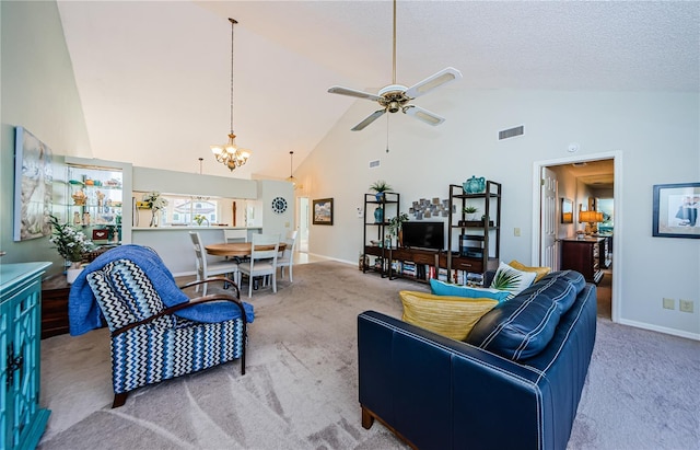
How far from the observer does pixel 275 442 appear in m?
1.43

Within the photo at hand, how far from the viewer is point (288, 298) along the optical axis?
3895 millimetres

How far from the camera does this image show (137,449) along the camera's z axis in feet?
4.51

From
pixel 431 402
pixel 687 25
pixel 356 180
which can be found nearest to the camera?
pixel 431 402

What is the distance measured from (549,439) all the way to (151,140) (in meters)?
8.12

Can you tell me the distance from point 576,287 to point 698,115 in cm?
272

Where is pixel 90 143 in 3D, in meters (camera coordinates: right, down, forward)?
(-5.81, -1.81, 5.96)

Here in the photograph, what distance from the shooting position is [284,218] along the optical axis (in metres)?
6.97

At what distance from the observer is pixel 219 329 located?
2.01 metres

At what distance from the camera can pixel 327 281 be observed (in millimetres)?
4949

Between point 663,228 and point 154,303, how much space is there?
15.9ft

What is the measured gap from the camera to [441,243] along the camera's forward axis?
4758 millimetres

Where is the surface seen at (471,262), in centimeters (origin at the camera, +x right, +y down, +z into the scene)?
(188, 57, 412)

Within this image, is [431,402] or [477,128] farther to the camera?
[477,128]

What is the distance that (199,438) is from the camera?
1.44 meters

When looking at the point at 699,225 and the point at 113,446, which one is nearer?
the point at 113,446

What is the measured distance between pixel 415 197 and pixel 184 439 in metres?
4.94

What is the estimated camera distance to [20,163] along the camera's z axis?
7.36 feet

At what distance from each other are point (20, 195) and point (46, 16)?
2.32 metres

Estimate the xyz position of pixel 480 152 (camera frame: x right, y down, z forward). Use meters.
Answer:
(2.21, -1.22, 4.51)

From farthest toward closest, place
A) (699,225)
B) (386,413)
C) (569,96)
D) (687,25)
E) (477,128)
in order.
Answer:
(477,128)
(569,96)
(699,225)
(687,25)
(386,413)

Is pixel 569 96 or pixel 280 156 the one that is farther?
pixel 280 156

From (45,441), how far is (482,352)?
225cm
